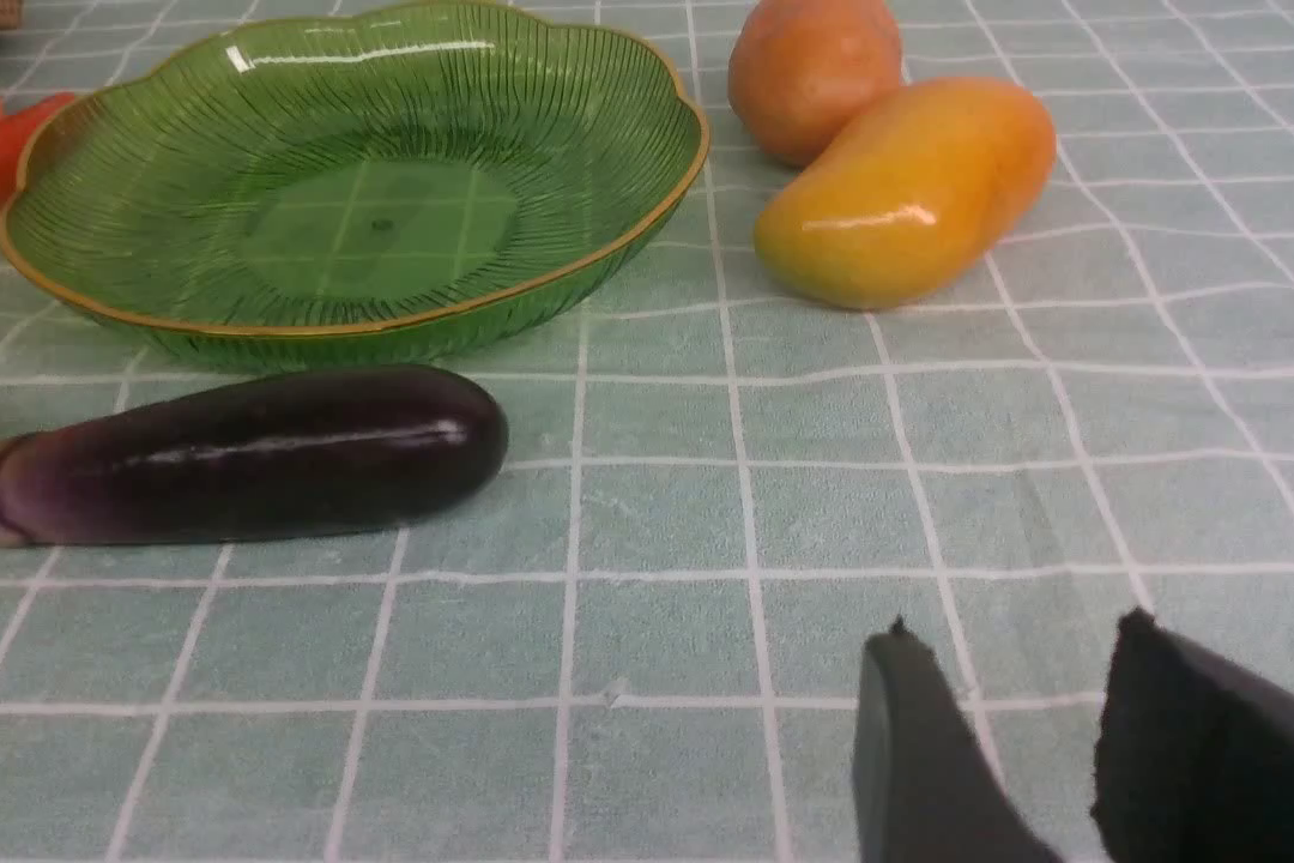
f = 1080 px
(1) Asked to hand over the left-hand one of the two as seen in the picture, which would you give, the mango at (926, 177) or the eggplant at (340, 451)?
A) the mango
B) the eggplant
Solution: B) the eggplant
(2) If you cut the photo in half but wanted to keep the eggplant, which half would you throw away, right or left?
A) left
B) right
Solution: B) right
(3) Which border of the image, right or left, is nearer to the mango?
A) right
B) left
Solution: A) right
